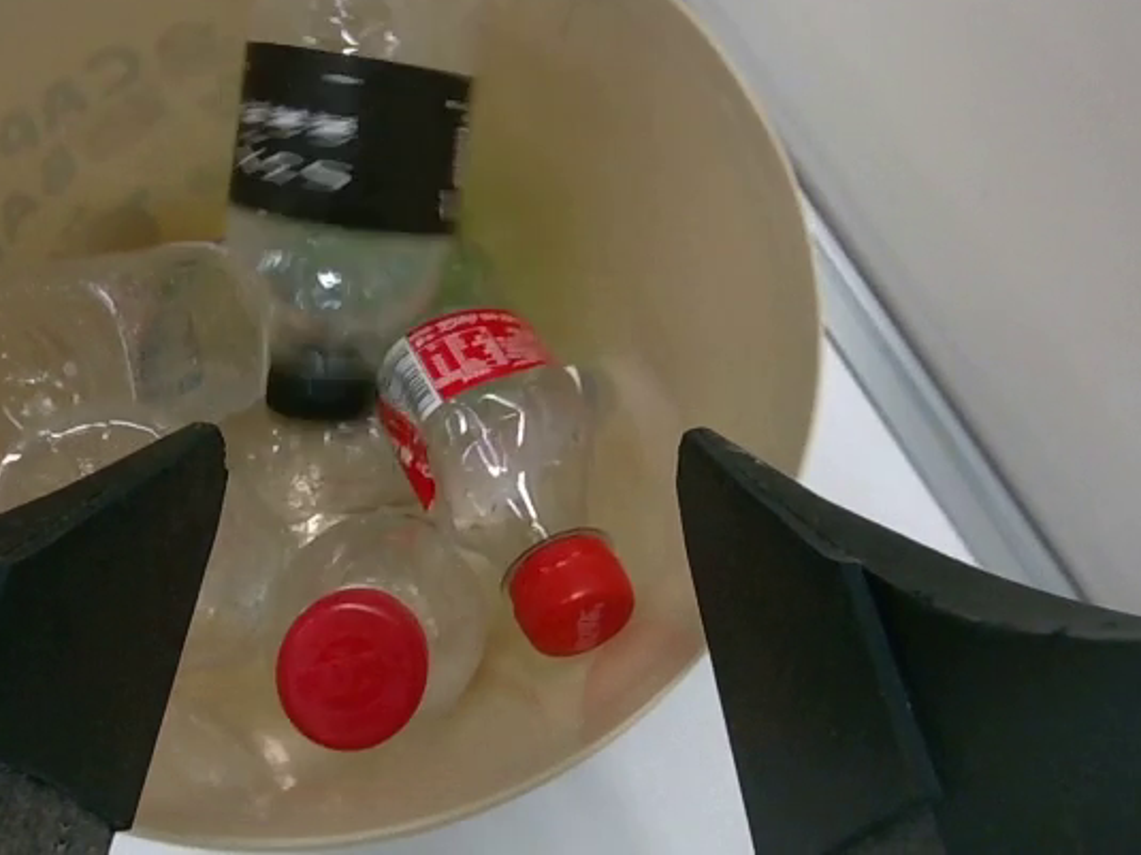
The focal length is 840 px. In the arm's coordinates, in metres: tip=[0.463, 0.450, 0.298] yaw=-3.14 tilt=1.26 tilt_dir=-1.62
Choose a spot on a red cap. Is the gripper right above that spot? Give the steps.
Red cap: pixel (570, 595)
Where the gripper would land: (408, 519)
Gap right in the image ≈ 0.037 m
Gap up in the image ≈ -0.021 m
Image right, in the arm's axes = (cos(yaw), sin(yaw)) = (cos(-3.14), sin(-3.14)) = (-1.000, -0.002)
Image up, in the arm's axes = (-sin(yaw), cos(yaw)) = (0.002, -1.000)
Move = gap right × image right + gap up × image up = 0.037 × (-1.000, -0.002) + (-0.021) × (0.002, -1.000) = (-0.037, 0.021) m
New position = tip + move = (0.463, 0.450) + (-0.037, 0.021) = (0.426, 0.471) m
Length of the move = √((-0.037)² + 0.021²) = 0.043 m
Lined up (within 0.02 m)? 0.043 ≥ 0.02, so no
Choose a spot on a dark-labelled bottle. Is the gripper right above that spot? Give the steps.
Dark-labelled bottle: pixel (350, 152)
Where the gripper would land: (408, 519)
Gap right in the image ≈ -0.023 m
Gap up in the image ≈ 0.096 m
Image right, in the arm's axes = (cos(yaw), sin(yaw)) = (cos(-3.14), sin(-3.14)) = (-1.000, -0.002)
Image up, in the arm's axes = (-sin(yaw), cos(yaw)) = (0.002, -1.000)
Move = gap right × image right + gap up × image up = -0.023 × (-1.000, -0.002) + 0.096 × (0.002, -1.000) = (0.023, -0.096) m
New position = tip + move = (0.463, 0.450) + (0.023, -0.096) = (0.486, 0.354) m
Length of the move = √(0.023² + (-0.096)²) = 0.099 m
Lined up (within 0.02 m)? 0.099 ≥ 0.02, so no
